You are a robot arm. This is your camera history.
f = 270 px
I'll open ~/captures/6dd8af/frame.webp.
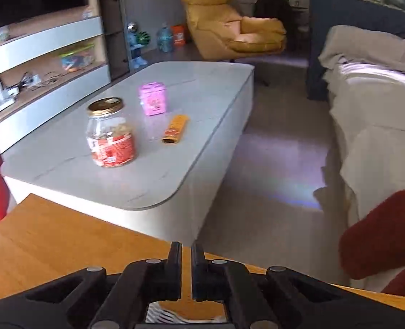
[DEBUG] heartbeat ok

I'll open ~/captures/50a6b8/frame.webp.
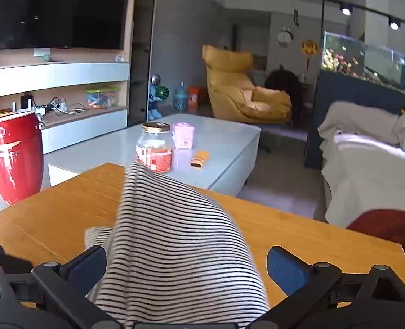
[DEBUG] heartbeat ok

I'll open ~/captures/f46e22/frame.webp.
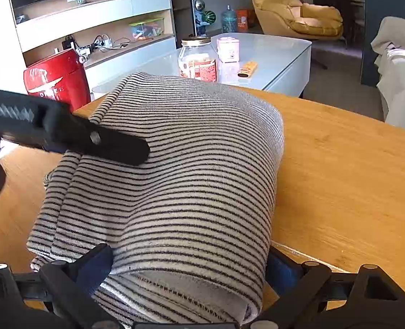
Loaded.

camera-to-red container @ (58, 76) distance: 0.86 m
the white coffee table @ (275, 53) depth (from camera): 1.11 m
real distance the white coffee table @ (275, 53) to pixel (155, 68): 0.54 m
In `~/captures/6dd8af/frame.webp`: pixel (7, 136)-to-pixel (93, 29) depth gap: 0.64 m
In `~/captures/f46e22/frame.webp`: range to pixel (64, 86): 0.88 m
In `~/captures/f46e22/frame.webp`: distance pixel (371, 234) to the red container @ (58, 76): 1.02 m
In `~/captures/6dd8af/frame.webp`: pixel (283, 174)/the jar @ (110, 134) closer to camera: the jar @ (110, 134)
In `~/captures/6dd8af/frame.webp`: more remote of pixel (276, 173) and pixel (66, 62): pixel (66, 62)
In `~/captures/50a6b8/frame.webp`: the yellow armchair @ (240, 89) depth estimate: 2.32 m
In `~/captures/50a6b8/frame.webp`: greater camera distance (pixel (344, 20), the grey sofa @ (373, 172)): pixel (344, 20)
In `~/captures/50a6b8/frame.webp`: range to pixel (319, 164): 2.22 m
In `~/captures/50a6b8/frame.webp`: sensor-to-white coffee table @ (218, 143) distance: 1.15 m
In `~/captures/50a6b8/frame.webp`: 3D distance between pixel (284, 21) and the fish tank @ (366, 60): 3.85 m
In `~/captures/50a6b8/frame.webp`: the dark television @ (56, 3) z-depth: 1.74 m
